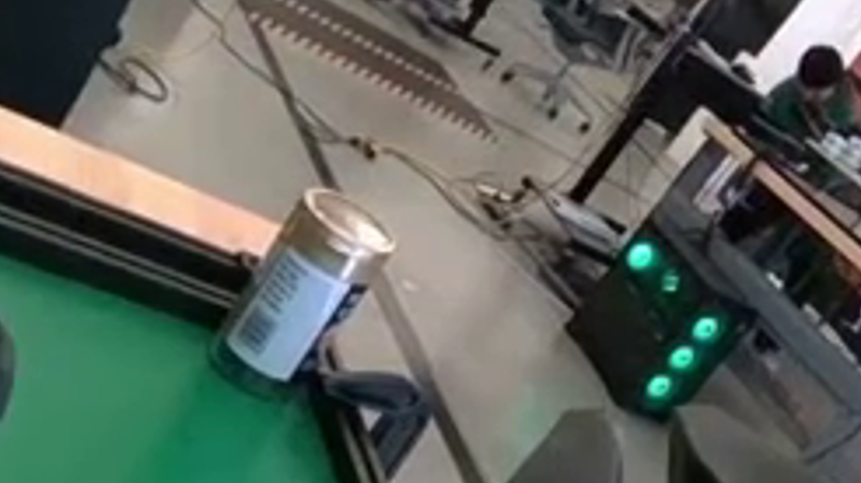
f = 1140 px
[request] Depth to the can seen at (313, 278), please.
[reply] Approximately 62 centimeters
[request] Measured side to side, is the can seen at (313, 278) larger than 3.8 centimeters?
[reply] Yes
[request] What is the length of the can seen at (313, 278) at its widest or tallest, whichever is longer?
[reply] Approximately 12 centimeters
